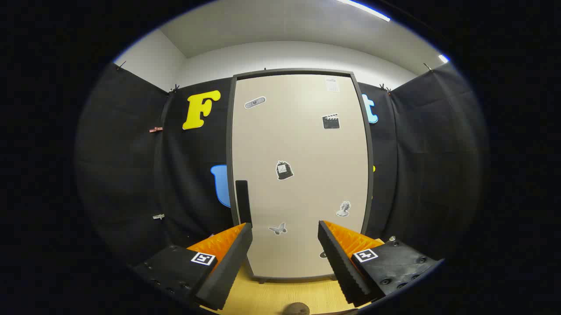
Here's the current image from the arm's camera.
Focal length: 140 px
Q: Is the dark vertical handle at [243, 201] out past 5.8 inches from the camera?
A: Yes
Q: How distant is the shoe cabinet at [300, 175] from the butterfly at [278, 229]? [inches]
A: About 7.3 inches
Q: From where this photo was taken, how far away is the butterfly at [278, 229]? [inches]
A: About 14.2 inches
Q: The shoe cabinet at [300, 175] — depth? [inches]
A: About 14.2 inches
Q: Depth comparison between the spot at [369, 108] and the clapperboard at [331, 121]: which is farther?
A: The spot at [369, 108]
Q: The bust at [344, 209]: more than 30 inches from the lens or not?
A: No
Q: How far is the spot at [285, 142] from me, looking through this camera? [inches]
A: About 14.3 inches
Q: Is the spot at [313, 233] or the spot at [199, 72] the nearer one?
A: The spot at [313, 233]
